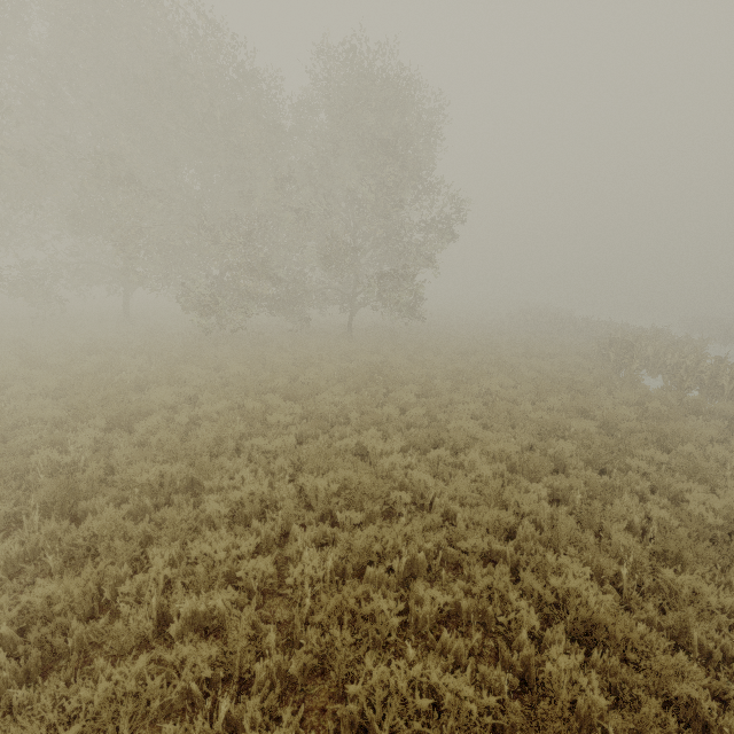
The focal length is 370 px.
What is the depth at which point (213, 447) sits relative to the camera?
7.89 meters

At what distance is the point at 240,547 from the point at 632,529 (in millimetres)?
6176

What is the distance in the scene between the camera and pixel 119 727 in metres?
3.03

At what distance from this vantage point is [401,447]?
323 inches

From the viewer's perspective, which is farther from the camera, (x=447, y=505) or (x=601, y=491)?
(x=601, y=491)

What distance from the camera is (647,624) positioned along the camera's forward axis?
4.38 metres

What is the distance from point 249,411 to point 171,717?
21.4ft

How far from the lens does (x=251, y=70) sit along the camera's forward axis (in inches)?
626

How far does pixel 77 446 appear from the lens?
23.7 ft

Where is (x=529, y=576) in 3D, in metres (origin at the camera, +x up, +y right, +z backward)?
(-2.54, 1.97, -4.45)

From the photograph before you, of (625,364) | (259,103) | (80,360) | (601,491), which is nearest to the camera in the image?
(601,491)

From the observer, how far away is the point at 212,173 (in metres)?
19.2

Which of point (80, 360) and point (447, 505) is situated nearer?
point (447, 505)

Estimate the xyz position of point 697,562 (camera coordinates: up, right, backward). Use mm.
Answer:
(-2783, 4709, -5223)

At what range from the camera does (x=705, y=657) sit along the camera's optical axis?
4043 millimetres

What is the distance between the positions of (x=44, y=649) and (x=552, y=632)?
5.39 metres

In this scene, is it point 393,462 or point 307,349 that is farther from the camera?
point 307,349

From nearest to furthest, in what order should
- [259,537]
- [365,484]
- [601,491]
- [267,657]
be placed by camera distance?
[267,657] < [259,537] < [365,484] < [601,491]

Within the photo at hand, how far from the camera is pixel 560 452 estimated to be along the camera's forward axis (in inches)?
321

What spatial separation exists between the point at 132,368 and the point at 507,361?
48.2 feet

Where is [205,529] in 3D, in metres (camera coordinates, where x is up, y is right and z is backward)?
(-2.34, -2.33, -5.30)

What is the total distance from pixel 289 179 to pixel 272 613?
16.1 metres
